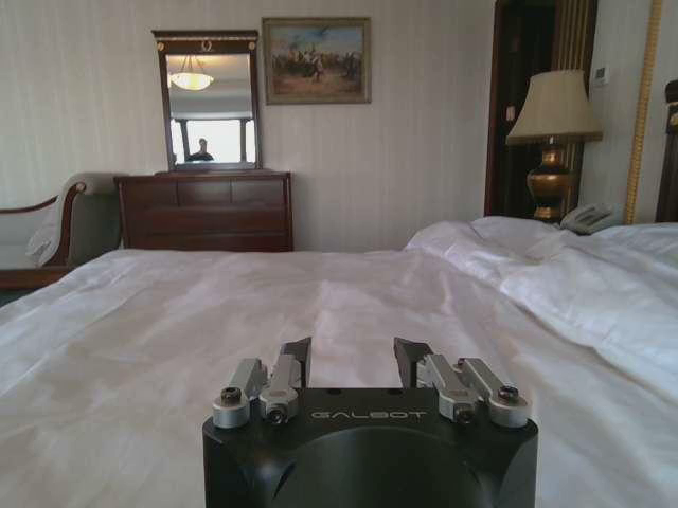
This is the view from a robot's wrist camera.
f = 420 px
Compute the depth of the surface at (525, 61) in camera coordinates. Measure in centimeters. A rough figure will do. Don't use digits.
Two hundred ninety-seven centimetres
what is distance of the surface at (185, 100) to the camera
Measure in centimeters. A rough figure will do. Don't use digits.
Three hundred two centimetres
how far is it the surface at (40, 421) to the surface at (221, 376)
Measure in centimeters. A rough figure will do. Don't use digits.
Twenty centimetres
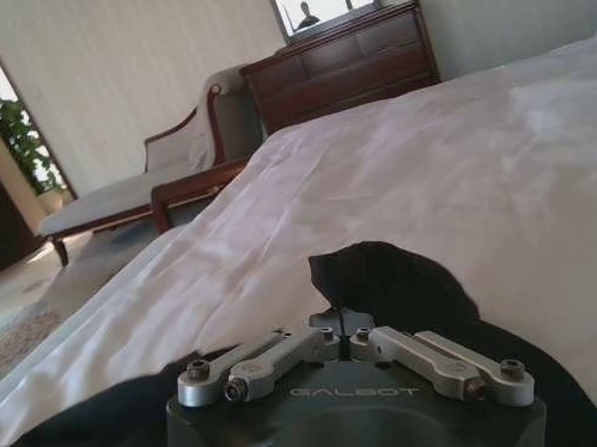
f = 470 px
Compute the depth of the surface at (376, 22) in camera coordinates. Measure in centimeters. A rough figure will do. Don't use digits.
Two hundred sixty-five centimetres
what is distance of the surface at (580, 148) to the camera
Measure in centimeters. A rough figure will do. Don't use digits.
Fifty-five centimetres
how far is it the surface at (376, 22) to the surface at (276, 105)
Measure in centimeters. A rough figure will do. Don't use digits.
Seventy-nine centimetres
